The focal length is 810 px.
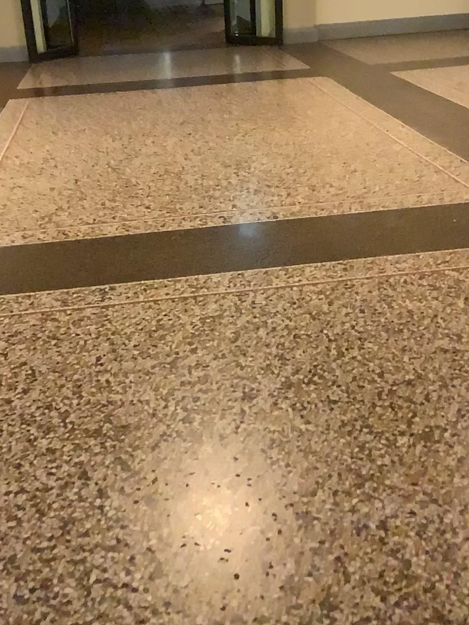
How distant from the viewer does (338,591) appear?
1.60 metres

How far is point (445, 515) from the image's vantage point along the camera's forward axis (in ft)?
5.85

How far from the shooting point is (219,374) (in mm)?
2375

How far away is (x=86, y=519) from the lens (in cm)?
182

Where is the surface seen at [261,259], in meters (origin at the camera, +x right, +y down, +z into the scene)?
(0.11, -0.20, 3.14)

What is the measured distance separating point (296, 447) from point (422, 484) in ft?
1.05

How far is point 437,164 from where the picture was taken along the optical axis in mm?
4223

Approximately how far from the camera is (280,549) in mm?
1713

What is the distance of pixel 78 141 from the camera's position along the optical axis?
4811 millimetres

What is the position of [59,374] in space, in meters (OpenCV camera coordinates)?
(-0.52, 0.18, 2.42)

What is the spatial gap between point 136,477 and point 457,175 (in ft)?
8.83

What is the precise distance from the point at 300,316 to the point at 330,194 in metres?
1.30

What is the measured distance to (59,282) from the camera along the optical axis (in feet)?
9.96

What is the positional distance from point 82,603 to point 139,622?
0.41 feet

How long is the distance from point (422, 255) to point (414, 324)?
22.9 inches

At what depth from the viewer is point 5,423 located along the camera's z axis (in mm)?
2185

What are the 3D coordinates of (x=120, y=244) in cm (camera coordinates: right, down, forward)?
(-47, -28, 334)
